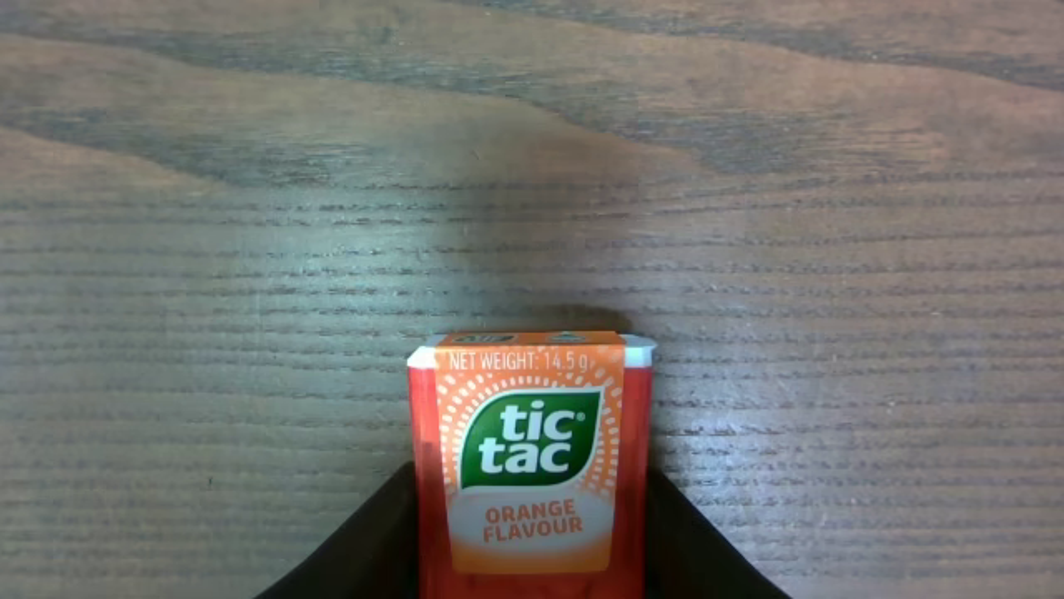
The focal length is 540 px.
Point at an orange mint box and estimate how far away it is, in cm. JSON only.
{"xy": [529, 400], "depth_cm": 7.9}
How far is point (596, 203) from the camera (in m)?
0.093
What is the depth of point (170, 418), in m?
0.095
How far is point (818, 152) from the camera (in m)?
0.091
